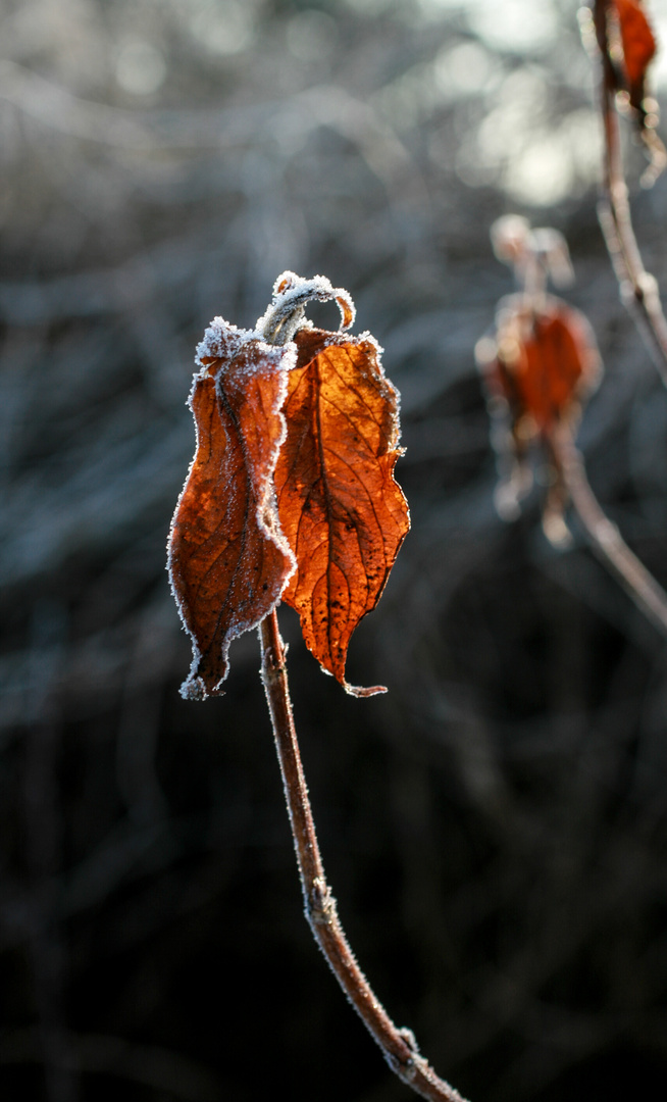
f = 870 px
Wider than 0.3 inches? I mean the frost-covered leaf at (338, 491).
Yes.
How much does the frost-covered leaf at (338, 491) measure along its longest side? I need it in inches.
Roughly 2 inches.
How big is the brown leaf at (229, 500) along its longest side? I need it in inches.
Roughly 2 inches.
